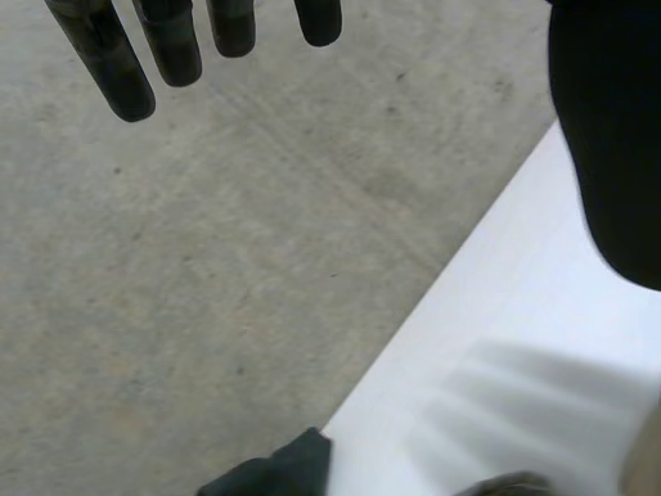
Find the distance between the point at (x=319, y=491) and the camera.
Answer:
15.4 inches
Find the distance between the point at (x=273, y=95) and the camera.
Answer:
20.4 inches
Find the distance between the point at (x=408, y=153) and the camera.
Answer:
21.3 inches
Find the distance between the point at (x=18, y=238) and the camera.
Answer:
18.4 inches
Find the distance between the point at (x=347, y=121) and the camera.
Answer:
20.9 inches
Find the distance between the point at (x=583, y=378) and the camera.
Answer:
9.2 inches
